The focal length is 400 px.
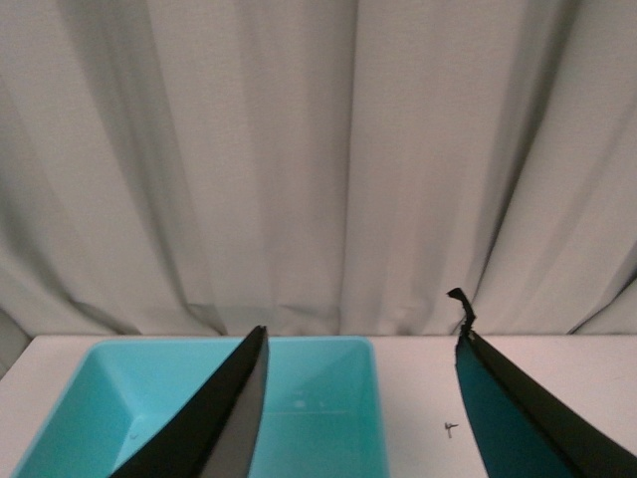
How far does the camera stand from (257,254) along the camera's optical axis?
35.5cm

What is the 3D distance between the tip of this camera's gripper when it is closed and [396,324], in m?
0.356

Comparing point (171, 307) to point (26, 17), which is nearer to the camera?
point (26, 17)

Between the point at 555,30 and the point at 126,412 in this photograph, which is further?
the point at 126,412

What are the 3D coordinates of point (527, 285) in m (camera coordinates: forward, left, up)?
(0.383, -0.202, -0.039)

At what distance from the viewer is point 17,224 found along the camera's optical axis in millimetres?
354

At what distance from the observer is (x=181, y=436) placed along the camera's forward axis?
64 millimetres

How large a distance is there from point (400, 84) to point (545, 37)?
0.099 metres

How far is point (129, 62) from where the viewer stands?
0.862 ft

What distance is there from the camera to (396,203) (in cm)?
31.3

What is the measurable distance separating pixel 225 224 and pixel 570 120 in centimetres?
26.4

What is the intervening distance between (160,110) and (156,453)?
26.8 cm

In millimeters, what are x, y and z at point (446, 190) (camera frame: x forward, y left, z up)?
(306, -99, 42)

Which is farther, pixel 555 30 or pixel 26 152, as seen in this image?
pixel 26 152

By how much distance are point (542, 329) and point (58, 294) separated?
52.9 centimetres

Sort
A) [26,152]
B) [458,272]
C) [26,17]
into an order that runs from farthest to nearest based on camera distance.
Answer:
[458,272] → [26,152] → [26,17]

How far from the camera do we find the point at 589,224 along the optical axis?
0.326 metres

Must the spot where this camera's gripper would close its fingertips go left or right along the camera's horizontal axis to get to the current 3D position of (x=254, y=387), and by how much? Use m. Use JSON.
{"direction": "left", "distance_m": 0.022}

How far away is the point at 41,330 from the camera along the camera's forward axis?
46.7 cm

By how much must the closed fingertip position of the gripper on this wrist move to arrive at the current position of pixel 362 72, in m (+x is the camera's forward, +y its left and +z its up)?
(0.142, -0.019, 0.127)

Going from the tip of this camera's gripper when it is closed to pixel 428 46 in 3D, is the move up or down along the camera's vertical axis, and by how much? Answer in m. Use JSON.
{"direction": "up", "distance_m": 0.140}

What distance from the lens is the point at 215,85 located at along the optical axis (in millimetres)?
254

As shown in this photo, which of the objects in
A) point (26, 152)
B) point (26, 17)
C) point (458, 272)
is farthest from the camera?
point (458, 272)

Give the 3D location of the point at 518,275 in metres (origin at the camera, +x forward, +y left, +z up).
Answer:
(0.371, -0.188, -0.029)

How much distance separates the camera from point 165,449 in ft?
0.202

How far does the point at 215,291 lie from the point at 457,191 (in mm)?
243

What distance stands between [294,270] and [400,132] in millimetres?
165
